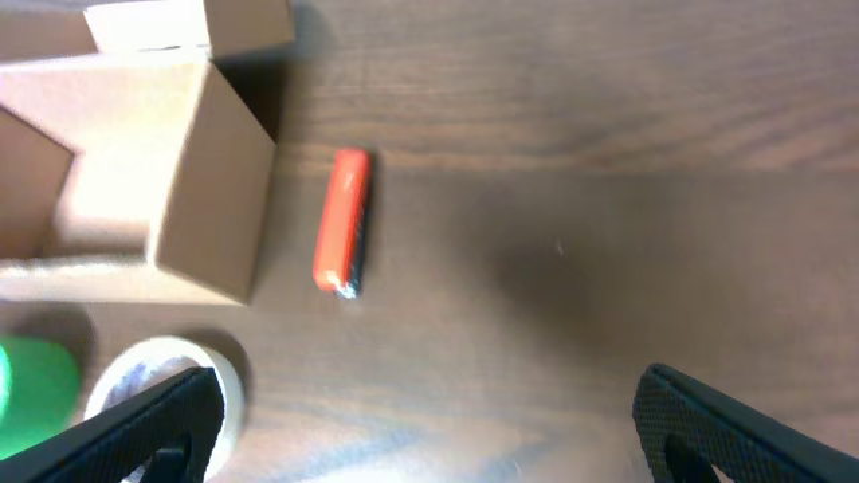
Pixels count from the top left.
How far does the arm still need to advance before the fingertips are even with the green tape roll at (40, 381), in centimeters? Close to 14.1 cm.
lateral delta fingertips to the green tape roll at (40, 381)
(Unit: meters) Just about 0.249 m left.
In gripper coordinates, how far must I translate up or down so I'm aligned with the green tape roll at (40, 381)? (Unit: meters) Shift 0.128 m down.
